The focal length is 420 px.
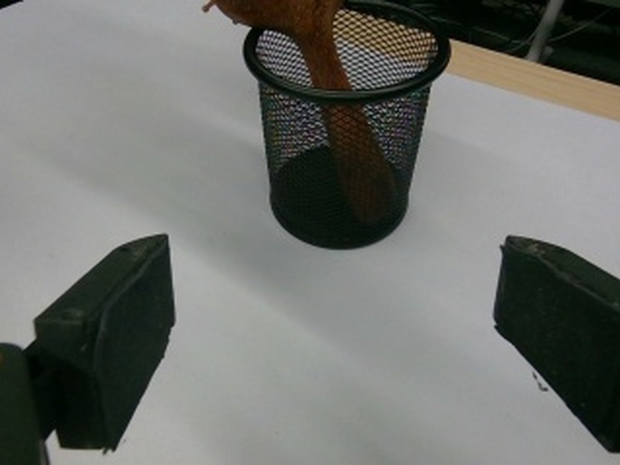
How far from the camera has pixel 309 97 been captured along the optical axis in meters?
0.165

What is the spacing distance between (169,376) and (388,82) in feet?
0.602

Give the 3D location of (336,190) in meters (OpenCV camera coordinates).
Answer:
(0.013, -0.020, 0.207)

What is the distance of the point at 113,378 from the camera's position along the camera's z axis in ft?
0.219

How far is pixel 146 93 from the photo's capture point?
33.3cm

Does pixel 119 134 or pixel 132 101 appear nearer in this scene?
pixel 119 134

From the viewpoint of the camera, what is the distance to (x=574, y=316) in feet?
0.246

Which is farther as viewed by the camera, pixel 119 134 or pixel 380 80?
pixel 119 134

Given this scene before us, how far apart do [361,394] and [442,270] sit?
8.0 cm

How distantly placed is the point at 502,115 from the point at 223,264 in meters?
0.228

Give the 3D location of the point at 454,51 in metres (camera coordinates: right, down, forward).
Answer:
(0.139, -0.175, 0.408)

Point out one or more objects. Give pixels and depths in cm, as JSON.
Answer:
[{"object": "cup", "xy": [283, 124], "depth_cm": 18.6}, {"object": "brush handle", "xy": [351, 146], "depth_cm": 18.3}]

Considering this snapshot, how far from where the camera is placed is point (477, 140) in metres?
0.292

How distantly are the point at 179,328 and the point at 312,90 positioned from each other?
0.421 ft

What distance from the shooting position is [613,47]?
159.2 centimetres

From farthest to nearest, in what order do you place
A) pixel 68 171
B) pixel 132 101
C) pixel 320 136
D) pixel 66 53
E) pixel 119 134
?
pixel 66 53 > pixel 132 101 > pixel 119 134 > pixel 68 171 > pixel 320 136

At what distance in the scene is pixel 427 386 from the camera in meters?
0.187

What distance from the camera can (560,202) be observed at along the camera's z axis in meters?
0.254
